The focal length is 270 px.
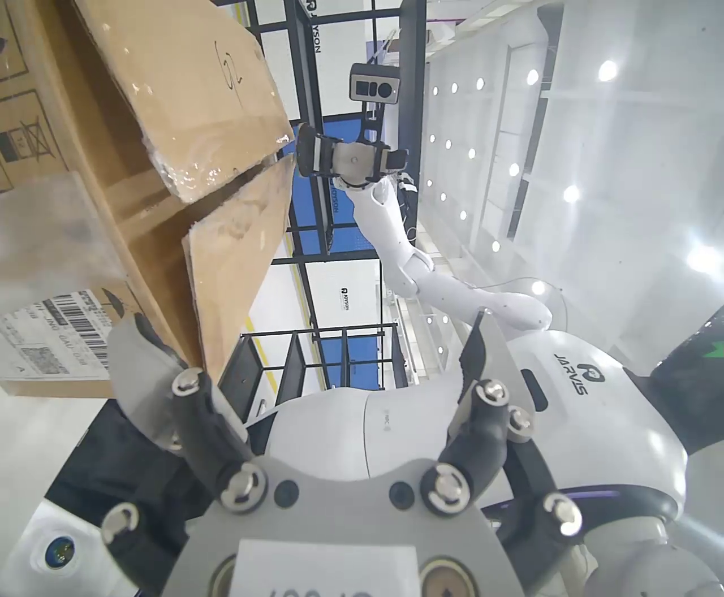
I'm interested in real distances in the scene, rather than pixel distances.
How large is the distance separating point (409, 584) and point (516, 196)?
6.02m

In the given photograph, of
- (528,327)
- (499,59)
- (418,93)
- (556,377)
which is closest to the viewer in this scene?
(556,377)

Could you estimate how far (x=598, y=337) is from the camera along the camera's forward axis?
3875 millimetres

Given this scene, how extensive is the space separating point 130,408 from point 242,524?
4.6 cm

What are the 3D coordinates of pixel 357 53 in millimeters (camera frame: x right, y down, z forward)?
(103, -2177, 2253)

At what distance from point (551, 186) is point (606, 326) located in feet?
7.73

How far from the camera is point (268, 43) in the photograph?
2.20 metres

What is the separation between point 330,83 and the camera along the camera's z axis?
2.38 metres

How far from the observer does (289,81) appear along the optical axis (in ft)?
7.86

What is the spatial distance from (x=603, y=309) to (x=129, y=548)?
539.1cm

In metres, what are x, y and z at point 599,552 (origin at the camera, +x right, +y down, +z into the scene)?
(0.294, 0.289, 0.272)

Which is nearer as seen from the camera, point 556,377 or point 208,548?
point 208,548

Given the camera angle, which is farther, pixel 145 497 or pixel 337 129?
pixel 337 129

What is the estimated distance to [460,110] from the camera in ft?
17.67

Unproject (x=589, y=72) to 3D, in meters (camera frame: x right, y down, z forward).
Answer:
(3.367, -3.200, 3.330)

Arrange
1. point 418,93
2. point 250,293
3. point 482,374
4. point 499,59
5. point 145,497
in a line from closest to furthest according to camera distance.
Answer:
point 145,497
point 482,374
point 250,293
point 418,93
point 499,59

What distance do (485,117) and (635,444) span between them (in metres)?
6.36

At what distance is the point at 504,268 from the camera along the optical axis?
5.29 metres

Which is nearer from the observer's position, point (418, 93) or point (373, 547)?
point (373, 547)

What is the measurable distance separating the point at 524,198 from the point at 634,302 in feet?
7.95

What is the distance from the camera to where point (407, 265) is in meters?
0.62

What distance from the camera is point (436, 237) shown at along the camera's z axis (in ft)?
20.81

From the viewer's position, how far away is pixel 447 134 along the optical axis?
5795 millimetres
